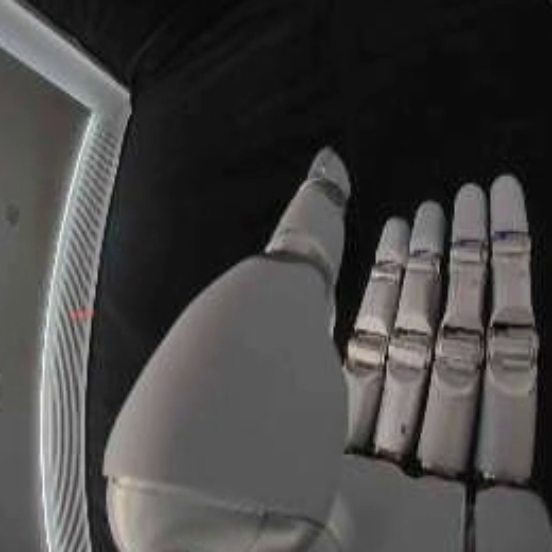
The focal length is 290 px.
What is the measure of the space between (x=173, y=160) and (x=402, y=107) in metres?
0.87

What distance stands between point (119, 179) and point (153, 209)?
455 mm

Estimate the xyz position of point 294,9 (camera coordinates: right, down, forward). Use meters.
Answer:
(0.044, -0.786, 0.897)

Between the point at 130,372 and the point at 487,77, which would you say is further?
the point at 130,372

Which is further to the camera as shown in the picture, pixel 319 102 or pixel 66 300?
pixel 66 300

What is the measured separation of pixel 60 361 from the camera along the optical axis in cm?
119.6

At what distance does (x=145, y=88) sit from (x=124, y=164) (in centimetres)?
38.9

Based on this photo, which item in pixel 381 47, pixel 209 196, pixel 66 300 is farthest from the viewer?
pixel 66 300

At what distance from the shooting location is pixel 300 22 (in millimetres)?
866

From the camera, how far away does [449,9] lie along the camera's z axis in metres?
0.58

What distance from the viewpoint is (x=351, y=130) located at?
0.69 metres

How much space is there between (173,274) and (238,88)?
0.58 meters

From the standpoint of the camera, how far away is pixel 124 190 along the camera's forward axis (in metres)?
1.32

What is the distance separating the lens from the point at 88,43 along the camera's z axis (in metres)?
1.24

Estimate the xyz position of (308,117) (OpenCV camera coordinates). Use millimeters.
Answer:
(86, -358, 767)

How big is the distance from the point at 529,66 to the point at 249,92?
0.84 metres

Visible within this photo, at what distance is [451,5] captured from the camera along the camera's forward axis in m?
0.57

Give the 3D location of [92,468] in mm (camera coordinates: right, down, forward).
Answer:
(-917, 730, 1148)

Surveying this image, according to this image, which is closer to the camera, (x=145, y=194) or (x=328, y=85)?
(x=328, y=85)

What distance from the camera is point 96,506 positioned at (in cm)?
107.6

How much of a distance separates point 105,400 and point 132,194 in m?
0.75

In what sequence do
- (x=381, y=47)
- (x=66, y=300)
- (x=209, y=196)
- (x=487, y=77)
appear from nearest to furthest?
1. (x=487, y=77)
2. (x=381, y=47)
3. (x=209, y=196)
4. (x=66, y=300)

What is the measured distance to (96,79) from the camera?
1338 millimetres
